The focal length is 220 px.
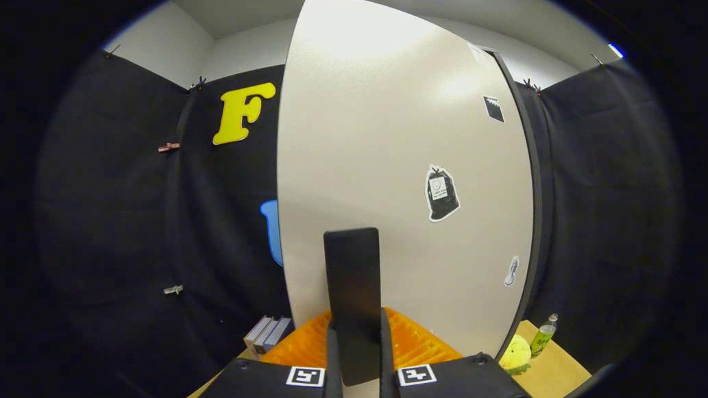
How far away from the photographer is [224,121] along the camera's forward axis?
0.820 metres

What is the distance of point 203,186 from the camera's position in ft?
2.528

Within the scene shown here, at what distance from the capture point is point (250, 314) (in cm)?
71.8

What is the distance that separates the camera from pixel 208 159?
78.9 centimetres

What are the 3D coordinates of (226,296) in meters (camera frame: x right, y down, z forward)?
(-0.520, 0.439, 0.717)

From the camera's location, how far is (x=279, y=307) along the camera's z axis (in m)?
0.733

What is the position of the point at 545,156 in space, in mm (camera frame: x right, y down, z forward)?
(886, -252, 752)

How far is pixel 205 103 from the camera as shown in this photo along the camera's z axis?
827mm

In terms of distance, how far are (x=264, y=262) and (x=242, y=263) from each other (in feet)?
0.301

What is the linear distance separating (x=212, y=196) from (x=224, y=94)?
0.566 meters

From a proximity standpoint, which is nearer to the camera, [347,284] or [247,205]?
[347,284]

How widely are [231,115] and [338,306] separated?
1.022 meters

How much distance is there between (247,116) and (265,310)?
2.989 feet

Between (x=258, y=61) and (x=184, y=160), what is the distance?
0.681 m

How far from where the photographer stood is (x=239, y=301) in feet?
2.366

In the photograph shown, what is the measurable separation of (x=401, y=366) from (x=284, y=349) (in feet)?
0.182

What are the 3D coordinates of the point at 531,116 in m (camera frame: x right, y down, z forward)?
(0.852, -0.489, 0.768)

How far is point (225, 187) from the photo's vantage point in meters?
0.779

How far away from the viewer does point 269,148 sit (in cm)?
81.1

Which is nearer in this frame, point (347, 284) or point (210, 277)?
point (347, 284)
